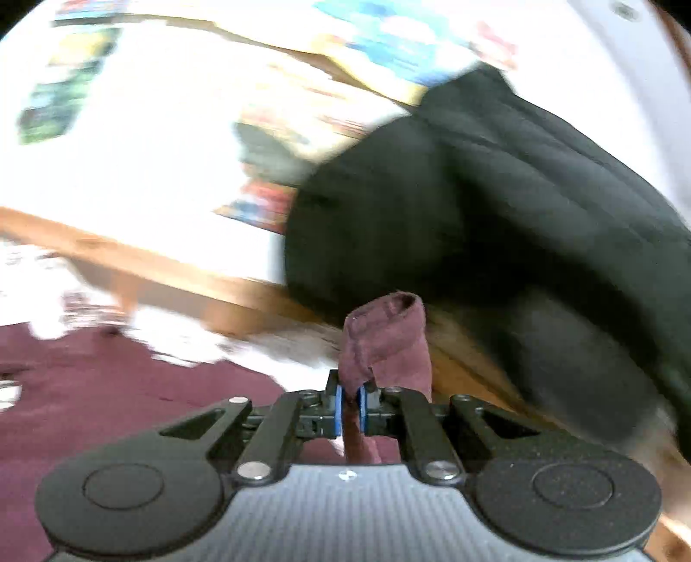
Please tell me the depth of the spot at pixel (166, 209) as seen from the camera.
544 mm

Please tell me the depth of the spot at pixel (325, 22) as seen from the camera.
519 mm

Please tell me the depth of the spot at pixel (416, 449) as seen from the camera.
63 mm

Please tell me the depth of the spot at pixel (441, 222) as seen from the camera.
302 mm

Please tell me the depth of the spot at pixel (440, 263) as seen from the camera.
319 mm

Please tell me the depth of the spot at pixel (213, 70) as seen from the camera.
500 mm

